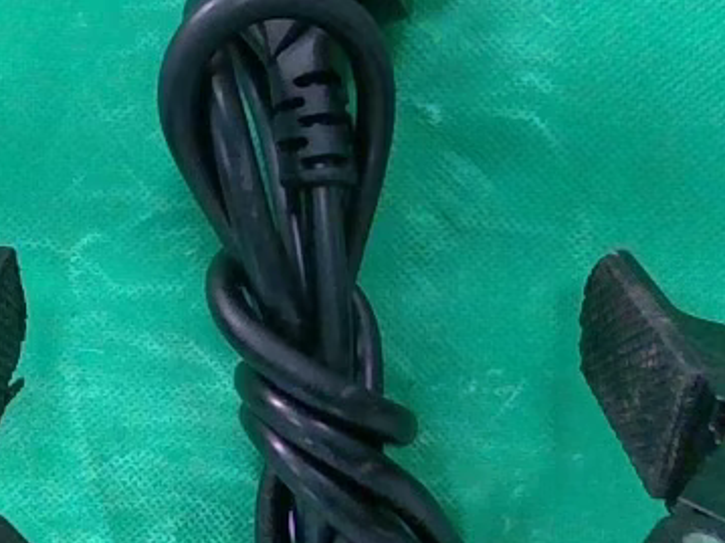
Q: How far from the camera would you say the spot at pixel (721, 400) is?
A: approx. 0.122 meters
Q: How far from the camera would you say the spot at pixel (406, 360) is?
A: approx. 0.184 meters
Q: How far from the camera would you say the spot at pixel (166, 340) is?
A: approx. 0.185 meters
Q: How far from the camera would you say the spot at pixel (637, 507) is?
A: approx. 0.185 meters
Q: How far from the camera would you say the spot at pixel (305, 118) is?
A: approx. 0.142 meters
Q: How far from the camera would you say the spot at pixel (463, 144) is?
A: approx. 0.177 meters
